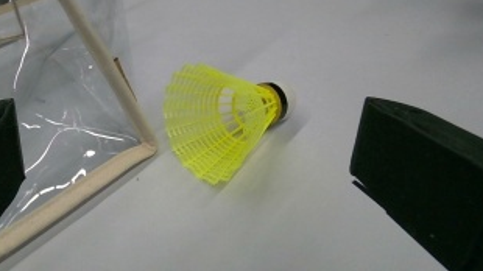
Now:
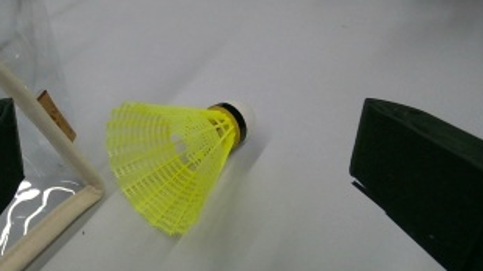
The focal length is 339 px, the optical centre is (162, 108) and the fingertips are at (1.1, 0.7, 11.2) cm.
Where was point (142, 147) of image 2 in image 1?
[194, 114]
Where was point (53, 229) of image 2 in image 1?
[108, 176]
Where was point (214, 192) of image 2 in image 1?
[253, 158]
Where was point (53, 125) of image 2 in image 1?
[123, 82]
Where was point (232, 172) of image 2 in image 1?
[272, 143]
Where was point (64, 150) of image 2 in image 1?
[129, 106]
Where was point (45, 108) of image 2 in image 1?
[118, 70]
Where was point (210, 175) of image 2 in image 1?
[253, 136]
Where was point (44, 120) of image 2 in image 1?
[117, 77]
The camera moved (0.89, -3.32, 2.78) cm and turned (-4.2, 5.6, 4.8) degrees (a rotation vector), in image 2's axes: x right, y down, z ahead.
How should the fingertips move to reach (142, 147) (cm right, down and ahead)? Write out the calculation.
In image 1: (194, 114)
Lens distortion: small
With the camera's turn undone = (194, 114) rotated by (4.2, -5.6, -4.8) degrees = (160, 88)
Parallax in y = 88 - 147 = -59 px
Pixels from centre = 88 - 108 = -20 px
Depth = (focal length * move down - pixels from centre * move ahead) / parallax = (339 * (-3.32) - (-20) * 2.78) / (-59) = (-1125.48 - (-55.6)) / (-59) = -1069.88 / (-59) = 18.1 cm
Right of the camera = (x - centre x) * depth / focal length = (142 - 162) * 18.1 / 339 = -1.1 cm
Down from the camera = (y - centre y) * depth / focal length = (147 - 108) * 18.1 / 339 = 2.1 cm
Offset = (right, down, depth) - fingertips = (-1.1, 2.1, 18.1) - (1.1, 0.7, 11.2) = (-2.2, 1.4, 6.9) cm
Between the fingers? no
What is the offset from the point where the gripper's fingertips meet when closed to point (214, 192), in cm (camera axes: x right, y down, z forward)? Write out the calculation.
In image 1: (253, 158)
Lens distortion: small
With the camera's turn undone = (253, 158) rotated by (4.2, -5.6, -4.8) degrees = (220, 126)
Parallax in y = 126 - 192 = -66 px
Pixels from centre = 126 - 108 = 18 px
Depth = (focal length * move down - pixels from centre * move ahead) / parallax = (339 * (-3.32) - 18 * 2.78) / (-66) = (-1125.48 - 50.04) / (-66) = -1175.52 / (-66) = 17.8 cm
Right of the camera = (x - centre x) * depth / focal length = (214 - 162) * 17.8 / 339 = 2.7 cm
Down from the camera = (y - centre y) * depth / focal length = (192 - 108) * 17.8 / 339 = 4.4 cm
Offset = (right, down, depth) - fingertips = (2.7, 4.4, 17.8) - (1.1, 0.7, 11.2) = (1.6, 3.7, 6.6) cm
Between the fingers? no
